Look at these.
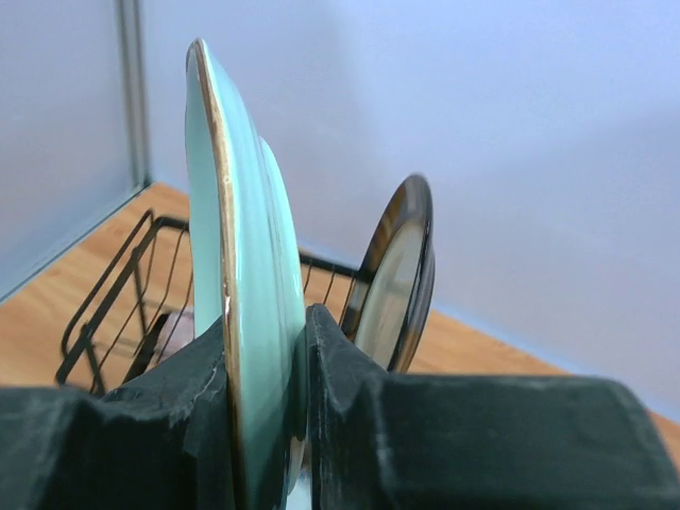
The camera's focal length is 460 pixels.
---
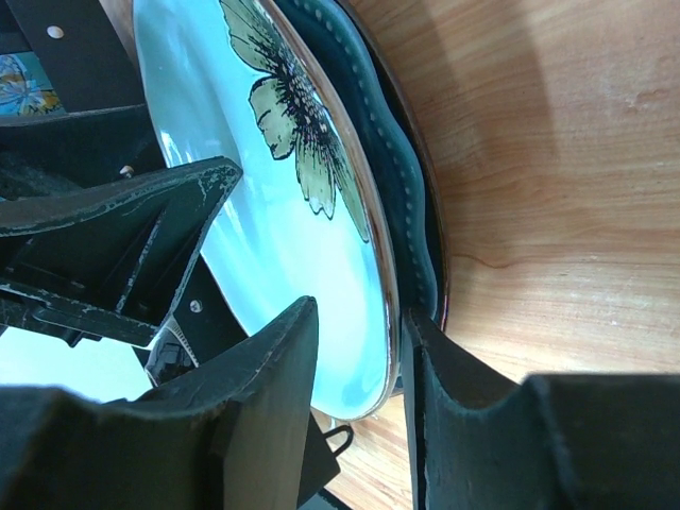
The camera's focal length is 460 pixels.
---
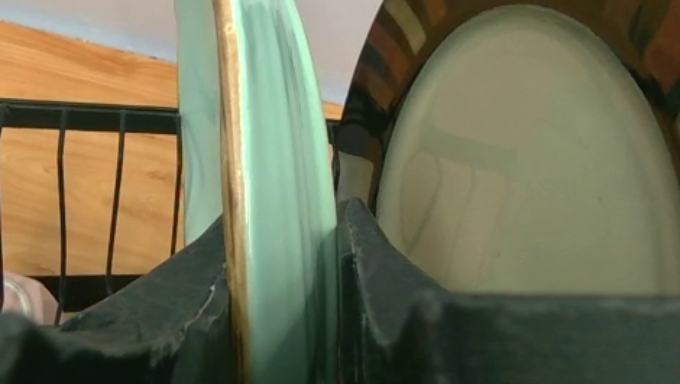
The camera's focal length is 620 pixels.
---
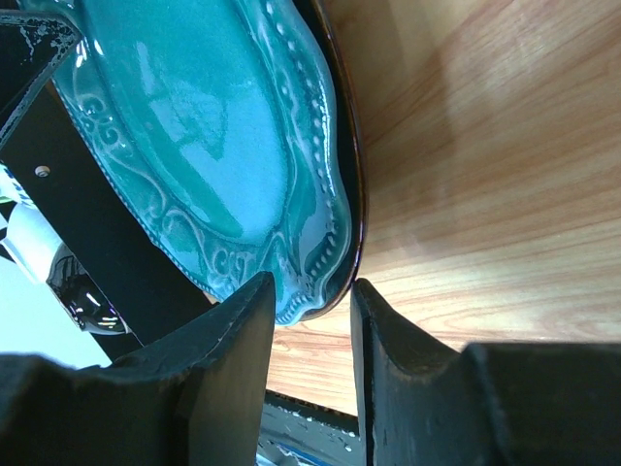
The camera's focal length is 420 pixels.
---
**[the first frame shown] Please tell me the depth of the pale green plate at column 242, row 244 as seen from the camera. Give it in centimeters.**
10.2 centimetres

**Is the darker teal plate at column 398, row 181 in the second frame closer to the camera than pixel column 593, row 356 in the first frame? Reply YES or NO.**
YES

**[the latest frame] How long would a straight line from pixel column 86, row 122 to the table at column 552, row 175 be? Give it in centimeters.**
22.5 centimetres

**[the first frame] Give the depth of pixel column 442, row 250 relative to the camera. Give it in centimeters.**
74.3 centimetres

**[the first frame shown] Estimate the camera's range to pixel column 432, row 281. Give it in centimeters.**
29.7 centimetres

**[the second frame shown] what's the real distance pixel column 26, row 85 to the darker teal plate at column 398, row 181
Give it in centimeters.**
28.9 centimetres

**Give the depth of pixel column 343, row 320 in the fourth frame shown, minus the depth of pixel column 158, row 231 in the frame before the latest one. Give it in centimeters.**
-28.6 centimetres

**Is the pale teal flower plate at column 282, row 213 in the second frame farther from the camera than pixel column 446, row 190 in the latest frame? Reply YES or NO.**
YES

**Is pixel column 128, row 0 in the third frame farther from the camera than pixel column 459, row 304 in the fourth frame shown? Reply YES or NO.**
YES

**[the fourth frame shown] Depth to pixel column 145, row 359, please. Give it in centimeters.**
7.4 centimetres

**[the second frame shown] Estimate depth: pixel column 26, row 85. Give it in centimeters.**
30.5 centimetres

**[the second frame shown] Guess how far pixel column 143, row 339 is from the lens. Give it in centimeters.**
20.4 centimetres

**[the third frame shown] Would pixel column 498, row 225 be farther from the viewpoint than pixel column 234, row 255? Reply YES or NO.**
YES

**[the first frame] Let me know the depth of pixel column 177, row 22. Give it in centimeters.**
66.1 centimetres

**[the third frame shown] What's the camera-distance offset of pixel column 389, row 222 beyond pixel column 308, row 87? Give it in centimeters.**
13.7 centimetres

